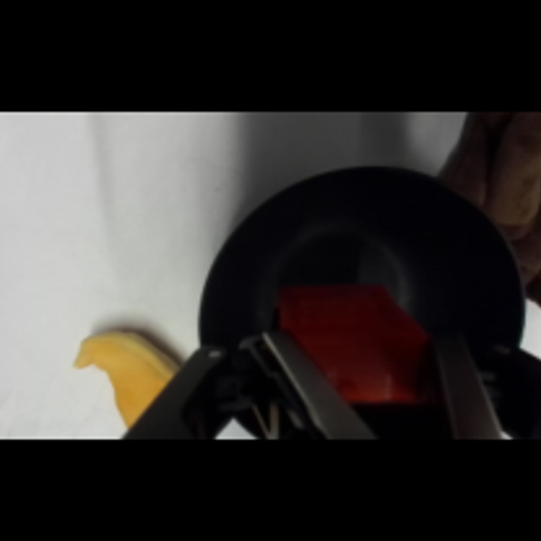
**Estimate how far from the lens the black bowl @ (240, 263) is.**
The black bowl @ (240, 263) sits about 18.4 centimeters away.

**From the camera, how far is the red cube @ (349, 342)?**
It's about 11.5 centimeters away.

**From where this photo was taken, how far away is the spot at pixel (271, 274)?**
About 21.6 centimeters from the camera.

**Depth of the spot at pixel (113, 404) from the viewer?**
Its depth is about 24.8 centimeters.

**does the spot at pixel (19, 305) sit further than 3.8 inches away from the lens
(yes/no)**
Yes.

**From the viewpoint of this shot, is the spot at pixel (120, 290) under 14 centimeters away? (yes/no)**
No.

